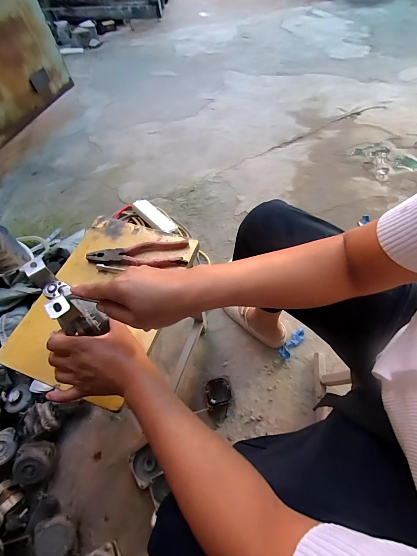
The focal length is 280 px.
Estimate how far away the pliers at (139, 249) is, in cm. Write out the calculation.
Opposite edges: (86, 254), (188, 246)
Physical span across the view: about 19.7 cm
Apparent span = sqrt((188 - 86)^2 + (254 - 246)^2) = 102 px
Distance from the camera = focal length * physical span / apparent span = 280 * 19.7 / 102 = 54.1 cm
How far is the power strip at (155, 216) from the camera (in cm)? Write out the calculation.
Opposite edges: (136, 200), (176, 233)
Physical span across the view: about 21.5 cm
Apparent span = sqrt((176 - 136)^2 + (233 - 200)^2) = 52 px
Distance from the camera = focal length * physical span / apparent span = 280 * 21.5 / 52 = 115.8 cm
